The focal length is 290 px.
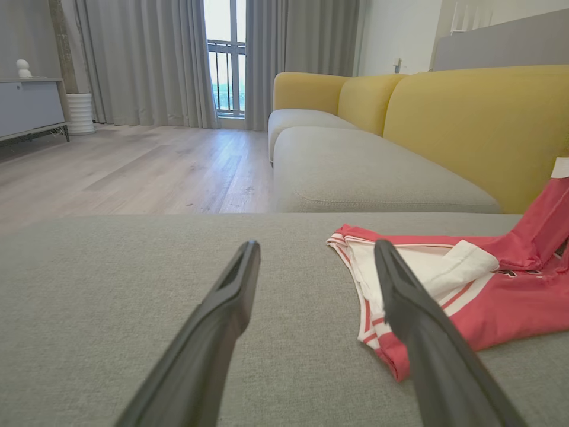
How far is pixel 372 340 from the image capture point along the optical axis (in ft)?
0.679

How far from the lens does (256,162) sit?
222.9 centimetres

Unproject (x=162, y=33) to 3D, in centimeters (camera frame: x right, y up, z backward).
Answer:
(-128.6, 191.4, -324.0)

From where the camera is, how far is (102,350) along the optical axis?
21.3 cm

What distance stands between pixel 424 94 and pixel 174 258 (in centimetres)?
123.2

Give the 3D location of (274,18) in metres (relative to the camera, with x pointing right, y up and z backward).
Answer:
(-0.099, 2.108, -3.190)

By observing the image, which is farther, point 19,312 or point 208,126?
point 208,126

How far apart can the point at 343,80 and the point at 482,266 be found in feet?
8.810

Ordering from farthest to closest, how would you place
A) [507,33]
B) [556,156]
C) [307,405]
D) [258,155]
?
[258,155]
[507,33]
[556,156]
[307,405]

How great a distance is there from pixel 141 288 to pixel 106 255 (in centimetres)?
8.8

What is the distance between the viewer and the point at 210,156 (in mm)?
2315

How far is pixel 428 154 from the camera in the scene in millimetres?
1109

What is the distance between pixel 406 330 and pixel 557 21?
1.378 metres

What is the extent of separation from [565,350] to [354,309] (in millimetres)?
176

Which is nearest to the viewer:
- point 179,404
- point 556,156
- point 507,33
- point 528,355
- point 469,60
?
point 179,404

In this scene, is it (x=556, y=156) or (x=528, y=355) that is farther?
(x=556, y=156)

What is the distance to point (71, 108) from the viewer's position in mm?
2710

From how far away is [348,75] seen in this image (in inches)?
134.28

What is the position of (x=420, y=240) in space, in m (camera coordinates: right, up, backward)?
(0.163, -0.032, -0.331)

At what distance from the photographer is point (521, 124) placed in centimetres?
66.7

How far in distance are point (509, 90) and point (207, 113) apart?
3311mm

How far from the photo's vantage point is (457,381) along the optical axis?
0.052 m

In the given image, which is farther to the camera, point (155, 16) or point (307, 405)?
point (155, 16)
